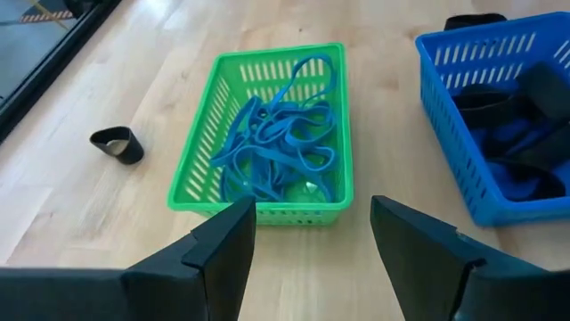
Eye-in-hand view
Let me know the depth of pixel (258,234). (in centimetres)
Depth: 21.6 cm.
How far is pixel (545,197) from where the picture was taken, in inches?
Roughly 7.2 in.
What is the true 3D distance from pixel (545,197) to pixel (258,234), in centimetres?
Just about 19.2 cm.
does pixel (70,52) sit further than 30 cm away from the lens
yes
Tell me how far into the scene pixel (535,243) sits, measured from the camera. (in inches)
I'd say 7.1 in.
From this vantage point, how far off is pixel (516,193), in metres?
It's roughly 0.194 m from the lens.
